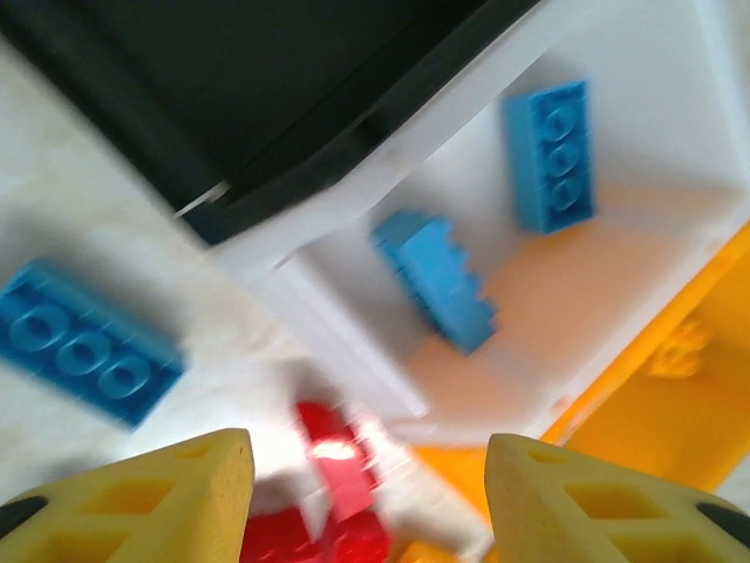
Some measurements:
Input: How wide does the hand have to open to take the red lego at x=340, y=460, in centimeters?
Output: about 1.9 centimetres
Input: Tell me how long the red lego at x=340, y=460 is, end to end. Answer in centimeters.
Output: about 5.3 centimetres
Input: Which is further off, the blue brick at x=63, y=333 or the red lego at x=340, y=460?
Output: the red lego
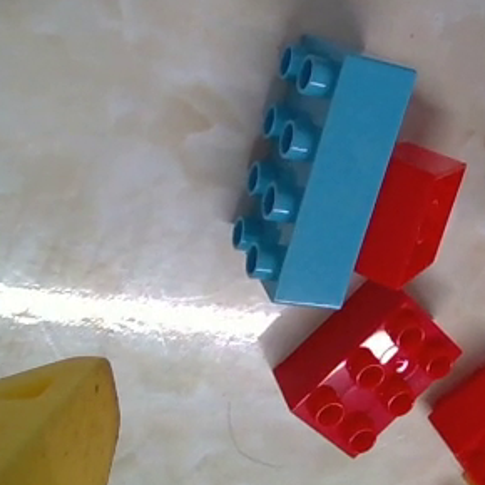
Input: Tell me how long the long blue brick at x=331, y=127 is, end to end. Answer in centimeters.
Output: about 6.2 centimetres
Input: Which is further off, the red lego at x=358, y=373 or the long blue brick at x=331, y=127?
Output: the red lego
